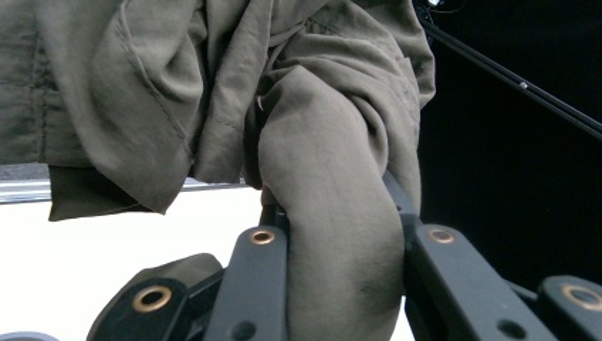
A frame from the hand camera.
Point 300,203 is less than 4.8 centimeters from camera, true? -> no
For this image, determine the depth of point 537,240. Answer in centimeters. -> approx. 115.2 centimeters
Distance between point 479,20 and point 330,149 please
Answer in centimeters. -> approx. 150.1 centimeters
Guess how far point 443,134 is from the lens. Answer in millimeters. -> approx. 1369 millimeters
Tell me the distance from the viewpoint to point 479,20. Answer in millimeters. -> approx. 1259 millimeters
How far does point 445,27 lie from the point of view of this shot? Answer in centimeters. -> approx. 135.2 centimeters
